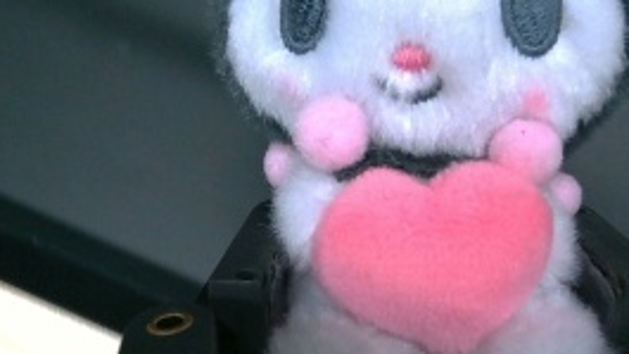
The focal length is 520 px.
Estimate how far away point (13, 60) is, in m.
0.134
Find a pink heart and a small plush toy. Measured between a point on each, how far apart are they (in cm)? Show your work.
Pink heart: pixel (430, 248), depth ≈ 5.5 cm
Small plush toy: pixel (428, 48), depth ≈ 5.8 cm
Offset across the image ≈ 2.2 cm
Depth offset = 5.8 - 5.5 = 0.3 cm
Straight-line distance = sqrt(offset across the image^2 + depth offset^2) = sqrt(2.2^2 + 0.3^2) = 2.2 cm
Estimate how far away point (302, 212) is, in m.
0.063
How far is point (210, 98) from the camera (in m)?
0.134
